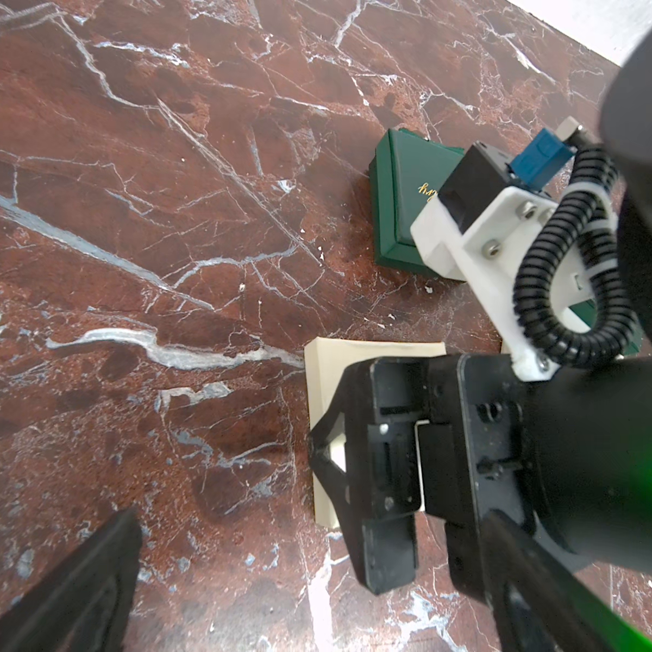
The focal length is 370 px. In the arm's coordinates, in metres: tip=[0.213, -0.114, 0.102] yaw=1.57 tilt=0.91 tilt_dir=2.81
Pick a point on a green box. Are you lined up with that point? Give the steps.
Green box: at (411, 166)
Where the gripper would land if lowered straight down: (236, 507)
Offset right in the image ≈ 0.096 m
Offset up in the image ≈ 0.197 m
Image right, in the arm's axes = (cos(yaw), sin(yaw)) = (cos(1.57), sin(1.57)) = (0.001, 1.000)
Image up, in the arm's axes = (-sin(yaw), cos(yaw)) = (-1.000, 0.001)
Move = offset right × image right + offset up × image up = 0.096 × (0.001, 1.000) + 0.197 × (-1.000, 0.001) = (-0.197, 0.096) m
New position = tip + move = (0.213, -0.114) + (-0.197, 0.096) = (0.016, -0.018) m
Length of the move = √((-0.197)² + 0.096²) = 0.219 m
Lined up (within 0.02 m)? 0.219 ≥ 0.02, so no
